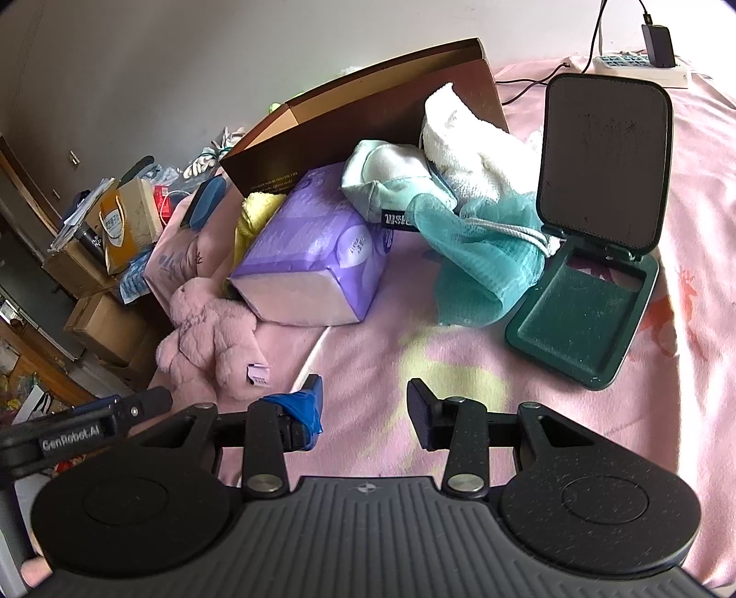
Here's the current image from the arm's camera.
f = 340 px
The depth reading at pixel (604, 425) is 129 mm.
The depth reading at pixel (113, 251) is 750 mm.
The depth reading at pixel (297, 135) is 306 mm.
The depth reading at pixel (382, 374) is 208 mm.
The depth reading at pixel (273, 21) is 585 mm.
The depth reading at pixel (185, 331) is 269 mm.
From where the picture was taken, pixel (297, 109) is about 491 mm away.
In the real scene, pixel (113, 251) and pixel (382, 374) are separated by 910 mm, point to point.
